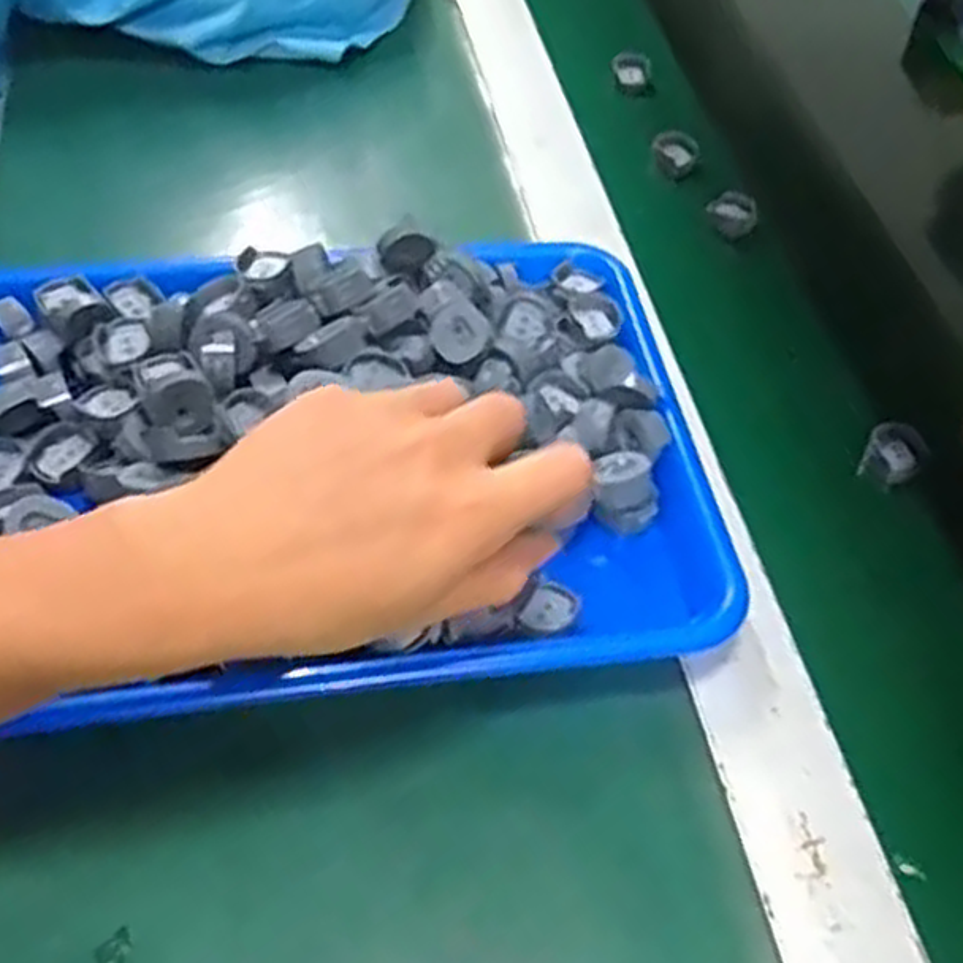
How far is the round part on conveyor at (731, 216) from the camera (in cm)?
65.6
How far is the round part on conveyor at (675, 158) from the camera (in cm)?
70.6
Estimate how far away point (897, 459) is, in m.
0.53
